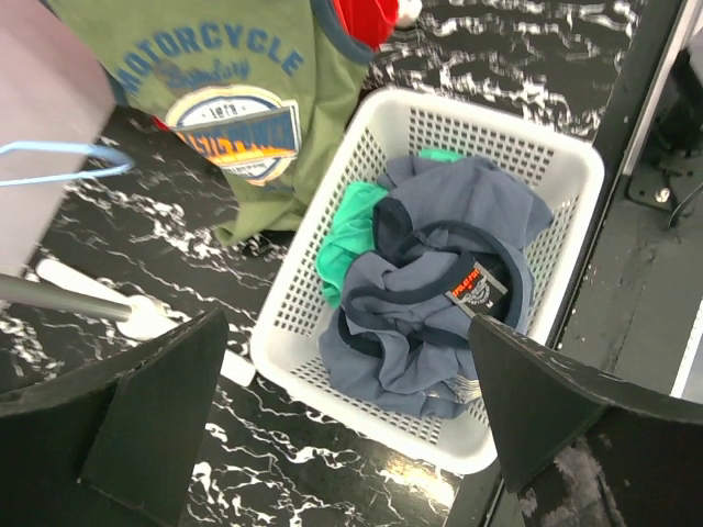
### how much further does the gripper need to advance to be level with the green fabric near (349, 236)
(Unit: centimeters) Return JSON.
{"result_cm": 25.7}

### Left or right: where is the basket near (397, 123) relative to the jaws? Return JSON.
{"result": "right"}

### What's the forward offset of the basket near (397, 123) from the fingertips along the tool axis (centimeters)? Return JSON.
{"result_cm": 37.8}

